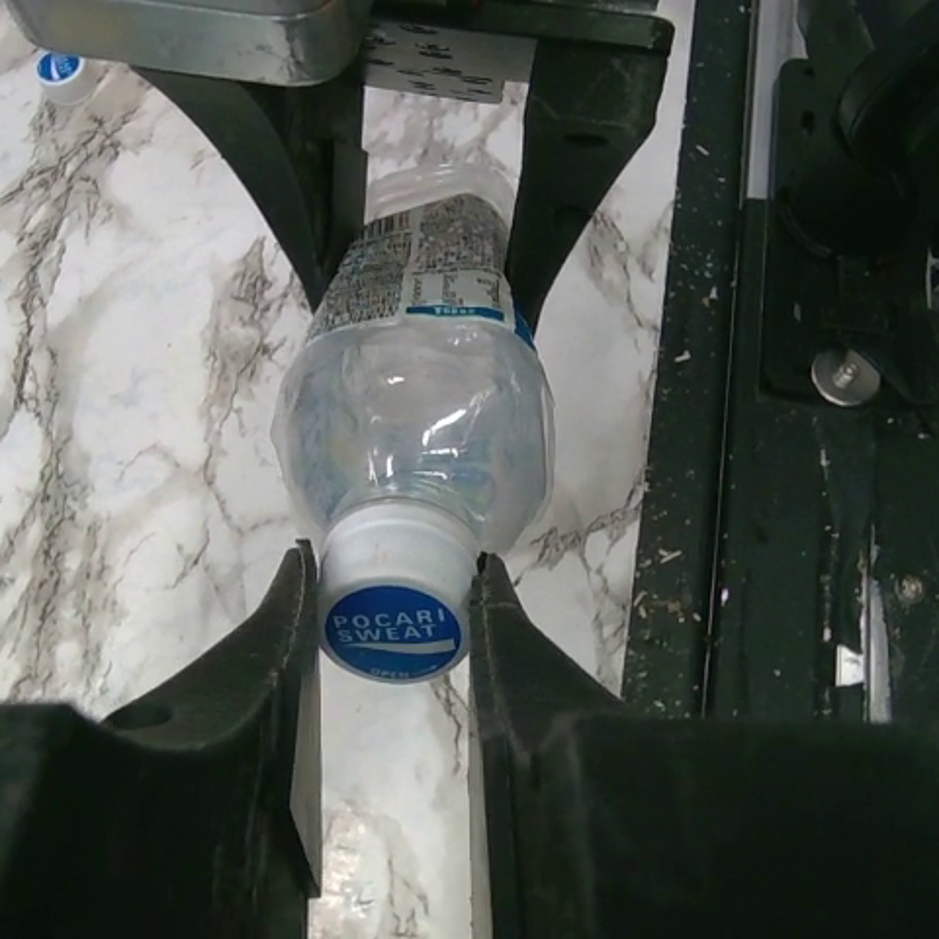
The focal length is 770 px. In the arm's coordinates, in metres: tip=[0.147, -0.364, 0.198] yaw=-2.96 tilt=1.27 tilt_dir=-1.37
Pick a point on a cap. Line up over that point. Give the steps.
Cap: at (400, 556)
Spot straight below the gripper: (408, 575)
Offset right in the picture ≈ 0.001 m
Offset up in the picture ≈ -0.001 m
Picture right, in the arm's axes = (cos(yaw), sin(yaw)) = (cos(-2.96), sin(-2.96)) = (-0.984, -0.181)
Picture up, in the arm's axes = (-sin(yaw), cos(yaw)) = (0.181, -0.984)
Move = offset right × picture right + offset up × picture up = 0.001 × (-0.984, -0.181) + (-0.001) × (0.181, -0.984) = (-0.001, 0.001) m
New position = tip + move = (0.147, -0.364) + (-0.001, 0.001) = (0.146, -0.363) m
Length of the move = √((-0.001)² + 0.001²) = 0.001 m
Lined up already (within 0.02 m)? 0.001 < 0.02, so yes
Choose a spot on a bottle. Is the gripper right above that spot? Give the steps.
Bottle: at (411, 431)
Spot straight below the gripper: (408, 575)
Offset right in the picture ≈ 0.001 m
Offset up in the picture ≈ 0.028 m
Picture right, in the arm's axes = (cos(yaw), sin(yaw)) = (cos(-2.96), sin(-2.96)) = (-0.984, -0.181)
Picture up, in the arm's axes = (-sin(yaw), cos(yaw)) = (0.181, -0.984)
Move = offset right × picture right + offset up × picture up = 0.001 × (-0.984, -0.181) + 0.028 × (0.181, -0.984) = (0.004, -0.028) m
New position = tip + move = (0.147, -0.364) + (0.004, -0.028) = (0.151, -0.392) m
Length of the move = √(0.004² + (-0.028)²) = 0.028 m
Lined up (within 0.02 m)? 0.028 ≥ 0.02, so no
